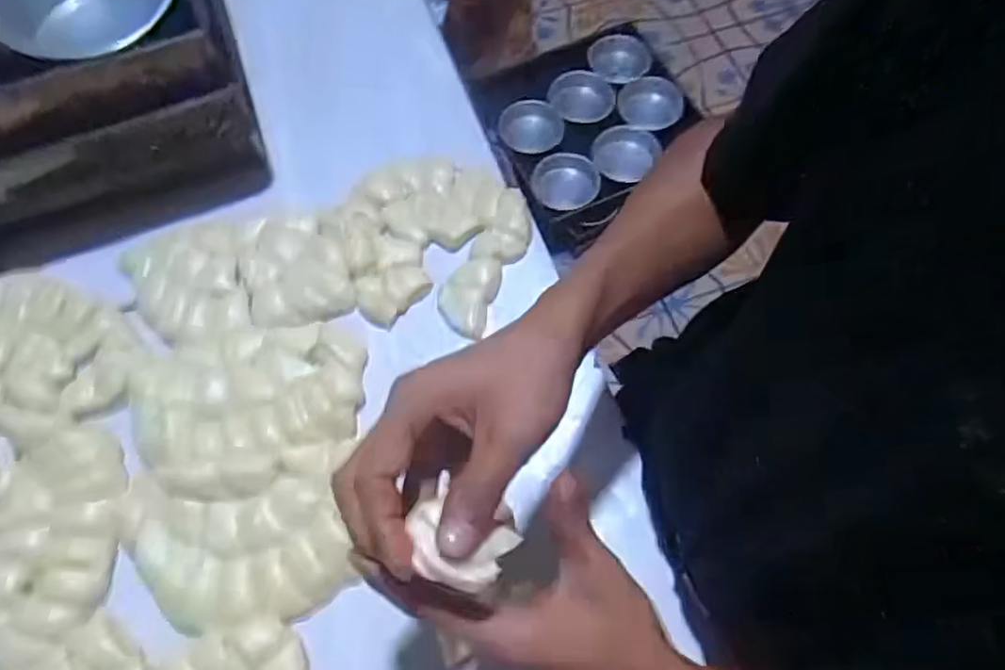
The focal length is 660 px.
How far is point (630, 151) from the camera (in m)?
1.564
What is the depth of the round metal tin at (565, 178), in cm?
157.2
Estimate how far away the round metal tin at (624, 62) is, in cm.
174.9
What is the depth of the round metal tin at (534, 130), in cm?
166.3
